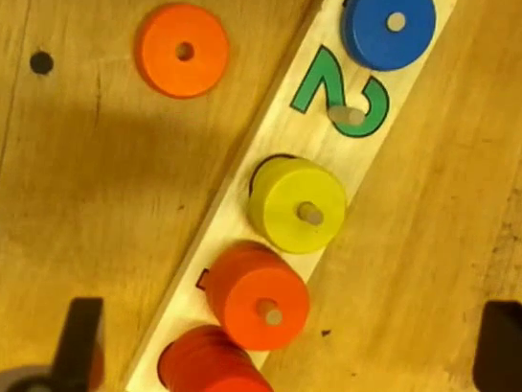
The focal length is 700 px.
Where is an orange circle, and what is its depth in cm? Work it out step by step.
Pixel: (183, 38)
Edge pixels: (170, 96), (193, 5)
Span in the image = sqrt((193 - 170)^2 + (96 - 5)^2) = 94 px
Real span: about 3.6 cm
Depth = focal length * real span / span in the image = 700 * 3.6 / 94 = 26.8 cm
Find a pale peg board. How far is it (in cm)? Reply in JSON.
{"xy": [289, 132], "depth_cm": 29.5}
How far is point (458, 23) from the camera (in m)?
0.31
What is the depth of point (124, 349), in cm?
31.9
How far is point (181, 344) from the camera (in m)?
0.30
